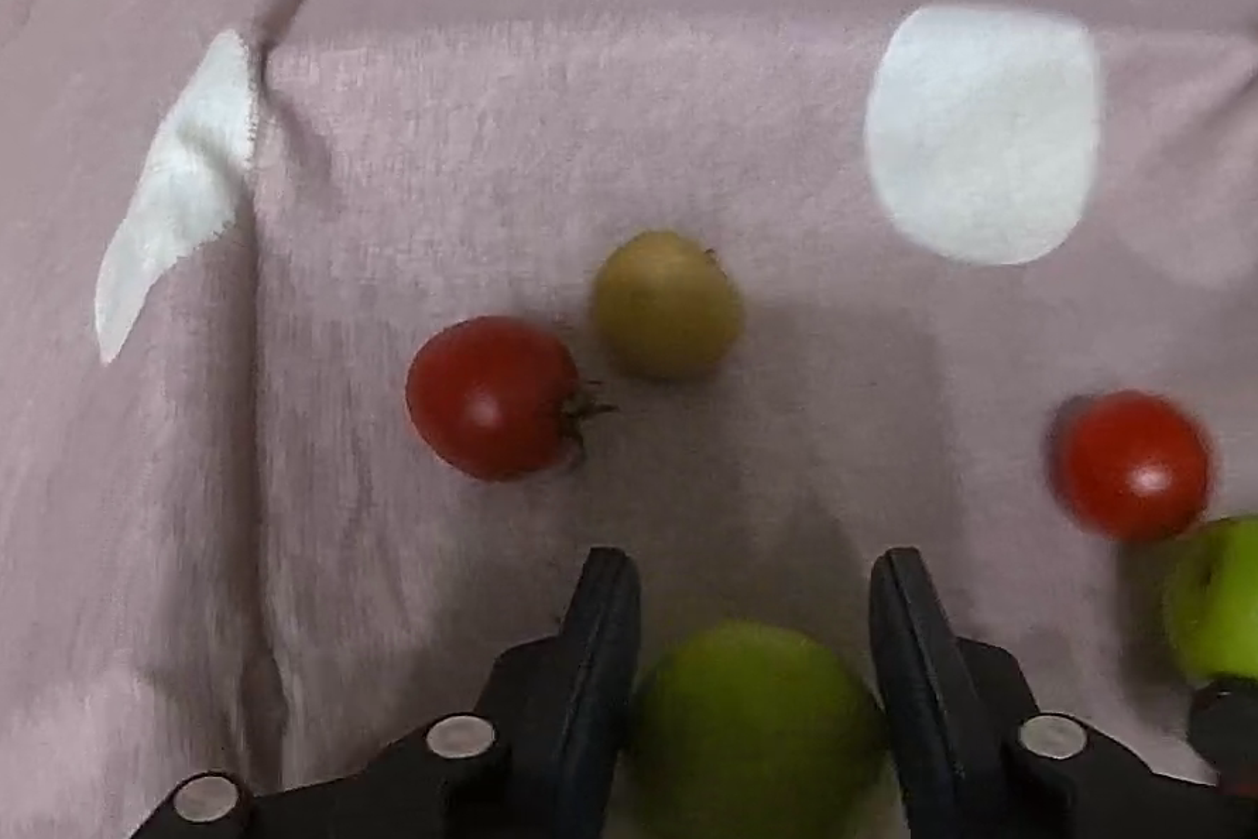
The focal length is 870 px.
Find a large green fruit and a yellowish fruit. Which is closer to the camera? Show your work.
Large green fruit: pixel (760, 750), depth ≈ 8.5 cm
Yellowish fruit: pixel (665, 310), depth ≈ 14.9 cm
Depths: 8.5 < 14.9
Closer to the camera: large green fruit
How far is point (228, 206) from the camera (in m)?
0.135
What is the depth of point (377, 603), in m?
0.129
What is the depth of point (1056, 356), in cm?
18.2
